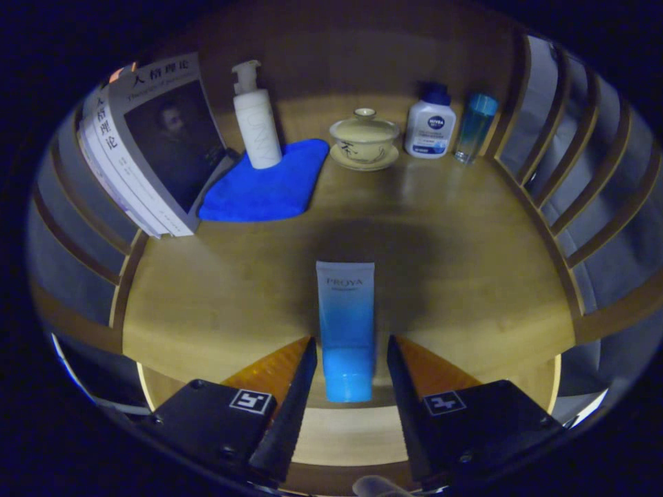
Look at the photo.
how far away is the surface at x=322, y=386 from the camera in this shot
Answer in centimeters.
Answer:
13.9
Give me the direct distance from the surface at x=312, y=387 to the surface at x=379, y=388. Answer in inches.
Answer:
2.0
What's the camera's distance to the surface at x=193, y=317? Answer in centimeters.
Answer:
17.8
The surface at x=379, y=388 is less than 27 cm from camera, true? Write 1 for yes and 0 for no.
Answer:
1
